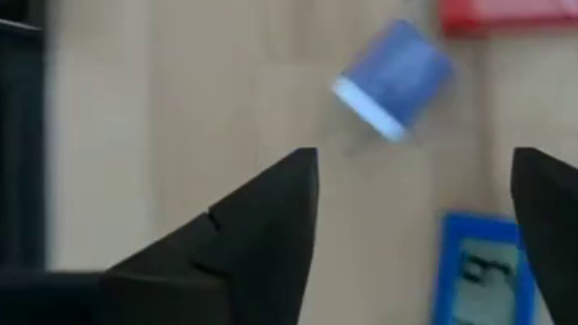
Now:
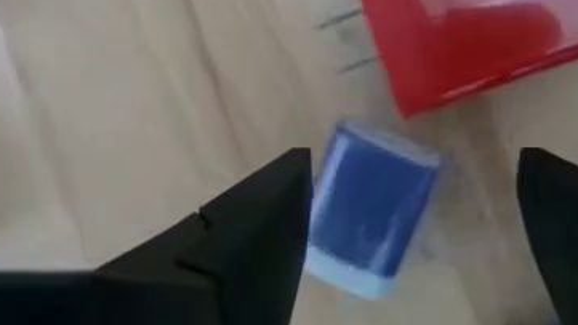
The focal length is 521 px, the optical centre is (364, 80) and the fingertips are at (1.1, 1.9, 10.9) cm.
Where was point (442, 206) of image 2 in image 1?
[436, 106]
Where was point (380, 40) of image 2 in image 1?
out of view
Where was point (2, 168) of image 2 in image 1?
out of view
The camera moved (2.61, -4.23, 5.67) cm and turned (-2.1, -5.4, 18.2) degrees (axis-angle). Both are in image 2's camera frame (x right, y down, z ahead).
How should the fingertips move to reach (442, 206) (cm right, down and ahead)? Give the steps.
Same point in image 1: (436, 106)
Lens distortion: small
With the camera's turn undone = (436, 106) rotated by (2.1, 5.4, -18.2) degrees = (488, 55)
Shift in y = 55 - 206 = -151 px
Pixels from centre = 55 - 80 = -25 px
Depth = (focal length * move down - pixels from centre * move ahead) / shift = (521 * (-4.23) - (-25) * 5.67) / (-151) = (-2203.83 - (-141.75)) / (-151) = -2062.08 / (-151) = 13.7 cm
Right of the camera = (x - centre x) * depth / focal length = (442 - 364) * 13.7 / 521 = 2.1 cm
Down from the camera = (y - centre y) * depth / focal length = (206 - 80) * 13.7 / 521 = 3.3 cm
Offset = (right, down, depth) - fingertips = (2.1, 3.3, 13.7) - (1.1, 1.9, 10.9) = (1.0, 1.4, 2.8) cm
Is that point where the fingertips would close? no
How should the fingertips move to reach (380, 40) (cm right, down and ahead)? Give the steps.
Same point in image 1: out of view, so can't triangulate
Depth by eye ≈ 11.2 cm
Right of the camera = (x - centre x) * depth / focal length = (380 - 364) * 11.2 / 521 = 0.3 cm
Down from the camera = (y - centre y) * depth / focal length = (40 - 80) * 11.2 / 521 = -0.9 cm
Offset = (right, down, depth) - fingertips = (0.3, -0.9, 11.2) - (1.1, 1.9, 10.9) = (-0.8, -2.8, 0.3) cm
Is that point where the fingertips would close? no
